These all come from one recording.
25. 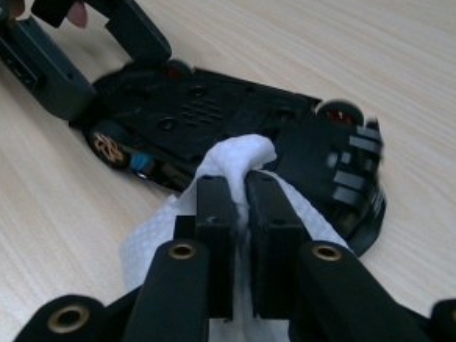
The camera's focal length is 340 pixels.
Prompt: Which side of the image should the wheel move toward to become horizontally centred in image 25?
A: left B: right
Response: B

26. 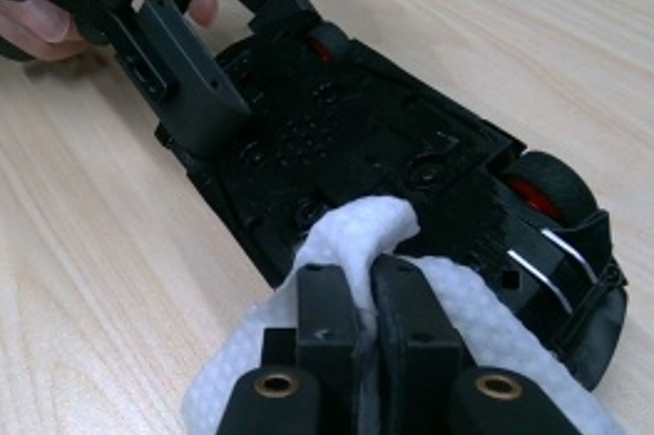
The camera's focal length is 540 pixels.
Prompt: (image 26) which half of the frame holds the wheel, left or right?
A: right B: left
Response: A

